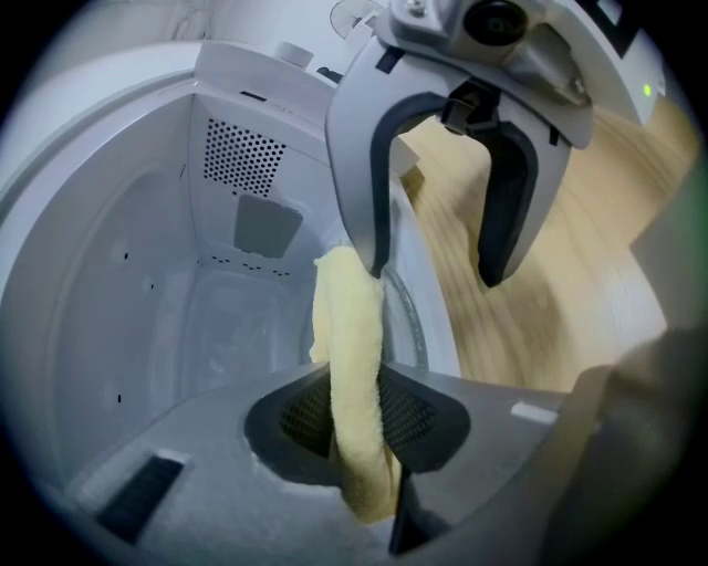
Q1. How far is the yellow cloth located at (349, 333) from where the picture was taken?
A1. 9.5cm

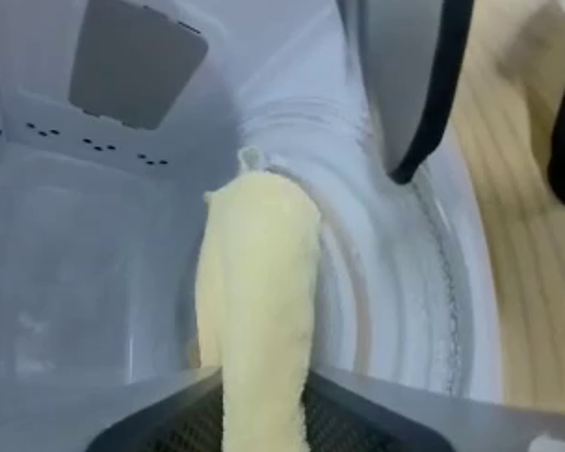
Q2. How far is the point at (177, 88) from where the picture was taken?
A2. 16.8cm

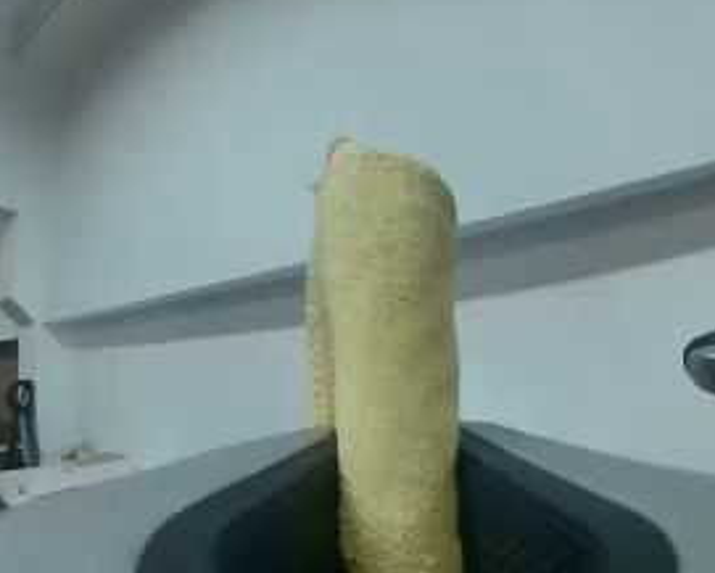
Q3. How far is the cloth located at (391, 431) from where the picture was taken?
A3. 9.8cm

